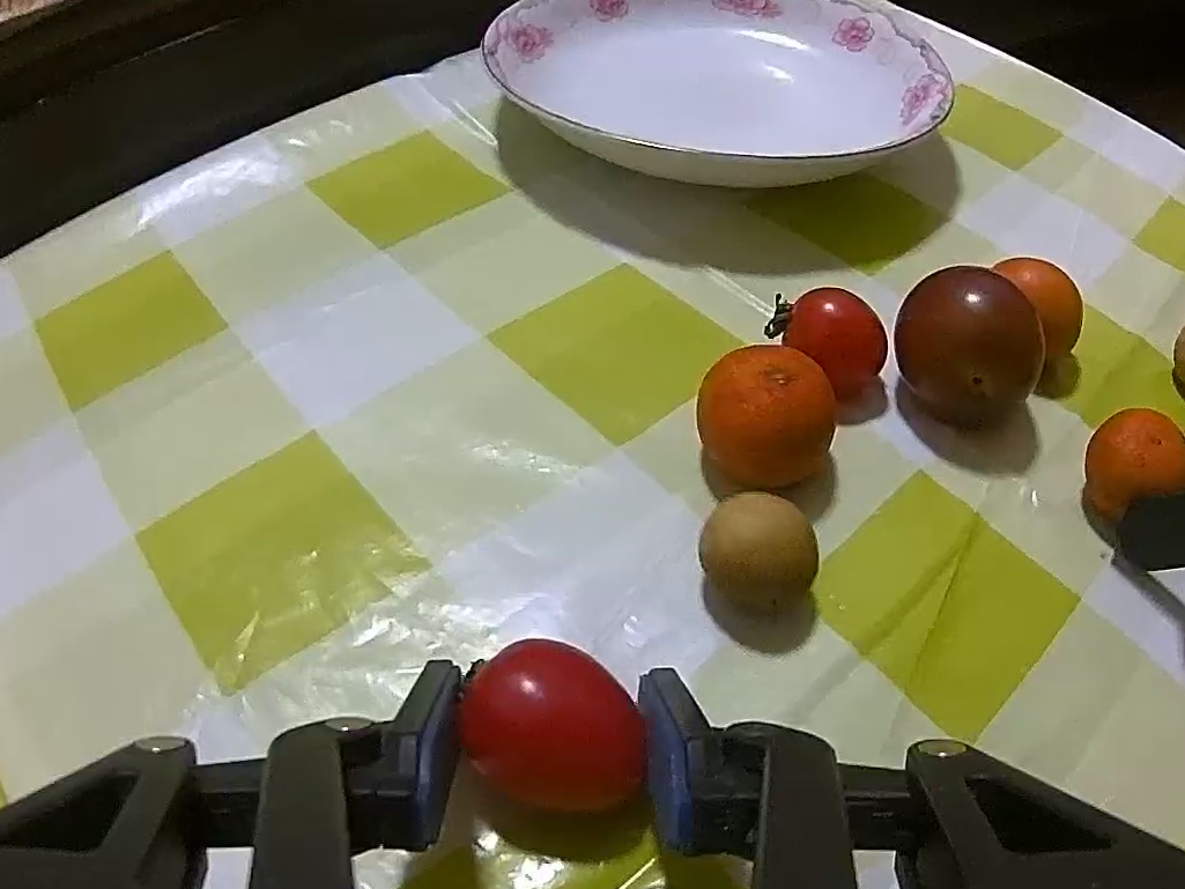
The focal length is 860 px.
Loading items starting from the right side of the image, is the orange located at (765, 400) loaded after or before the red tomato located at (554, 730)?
before

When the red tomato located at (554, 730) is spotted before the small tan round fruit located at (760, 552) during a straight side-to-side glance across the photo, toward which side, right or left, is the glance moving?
right

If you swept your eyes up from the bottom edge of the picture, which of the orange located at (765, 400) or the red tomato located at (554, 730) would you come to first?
the red tomato

